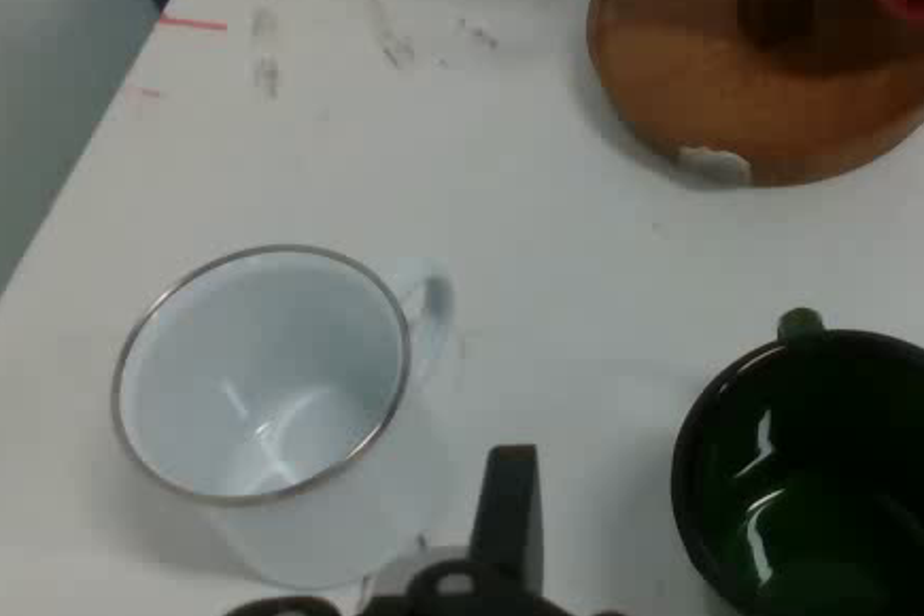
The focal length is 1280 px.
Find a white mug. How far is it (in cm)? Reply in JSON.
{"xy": [268, 379], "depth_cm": 42.7}
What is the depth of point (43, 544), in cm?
43.2
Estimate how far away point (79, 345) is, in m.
0.473
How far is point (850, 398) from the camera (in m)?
0.373
